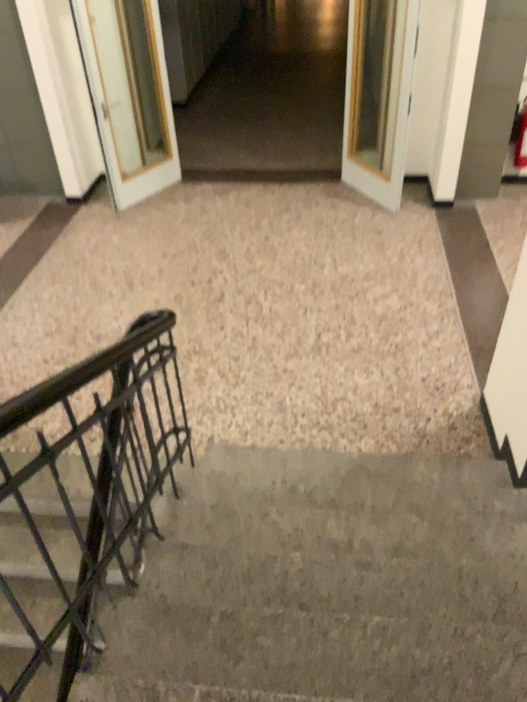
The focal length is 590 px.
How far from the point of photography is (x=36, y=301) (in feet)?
15.4

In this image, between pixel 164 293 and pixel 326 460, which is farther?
pixel 164 293

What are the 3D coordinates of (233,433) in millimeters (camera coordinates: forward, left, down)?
(3473, 170, 527)

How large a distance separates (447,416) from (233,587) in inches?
76.7

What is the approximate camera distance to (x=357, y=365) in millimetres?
3967

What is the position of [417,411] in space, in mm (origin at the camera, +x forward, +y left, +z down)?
(3584, -938, 411)

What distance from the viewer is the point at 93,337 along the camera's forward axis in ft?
14.1

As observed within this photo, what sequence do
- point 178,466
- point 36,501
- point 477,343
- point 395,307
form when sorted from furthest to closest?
1. point 395,307
2. point 477,343
3. point 36,501
4. point 178,466

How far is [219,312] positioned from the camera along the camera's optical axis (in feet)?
14.8

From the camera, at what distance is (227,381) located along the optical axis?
3.90m

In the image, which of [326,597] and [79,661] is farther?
[326,597]

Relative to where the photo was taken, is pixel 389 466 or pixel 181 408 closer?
pixel 181 408

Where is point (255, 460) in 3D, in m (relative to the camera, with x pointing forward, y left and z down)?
(3.10, 0.04, 0.61)

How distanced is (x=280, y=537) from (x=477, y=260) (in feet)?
11.4

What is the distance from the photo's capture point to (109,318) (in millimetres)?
4465

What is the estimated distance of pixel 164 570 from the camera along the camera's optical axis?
7.13 ft

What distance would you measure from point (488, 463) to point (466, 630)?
1340 millimetres

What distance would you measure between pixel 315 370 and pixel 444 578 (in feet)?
6.48

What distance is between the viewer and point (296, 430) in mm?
3492

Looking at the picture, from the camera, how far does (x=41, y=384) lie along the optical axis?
1.84 metres

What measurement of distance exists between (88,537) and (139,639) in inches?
22.2

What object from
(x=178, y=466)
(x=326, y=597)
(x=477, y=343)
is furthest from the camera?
(x=477, y=343)

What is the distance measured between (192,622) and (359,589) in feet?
1.91
